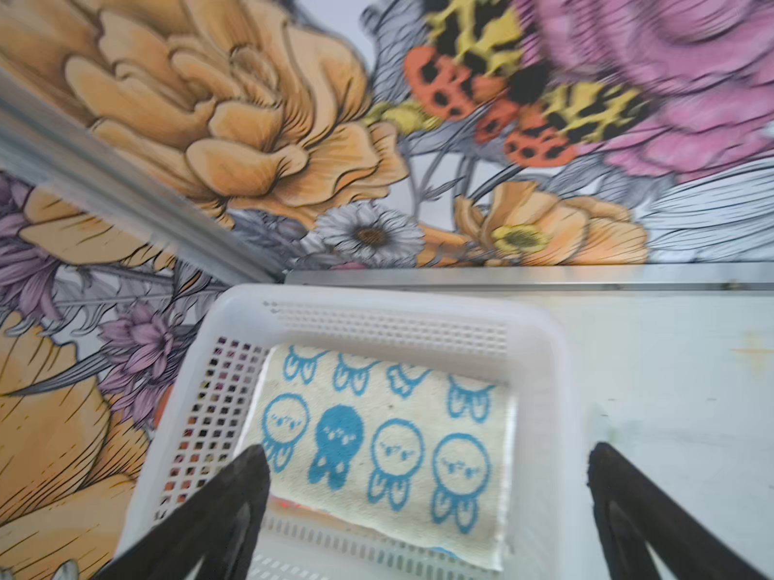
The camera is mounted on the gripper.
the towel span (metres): 0.256
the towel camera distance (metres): 0.300
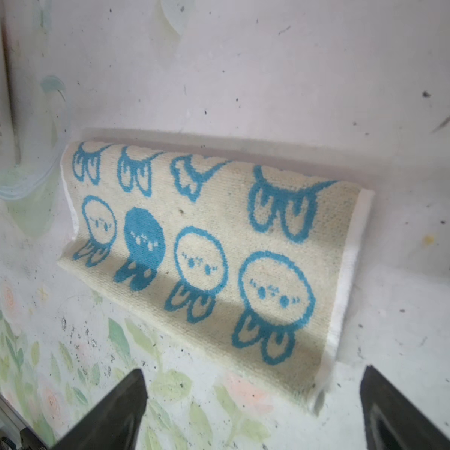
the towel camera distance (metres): 0.164
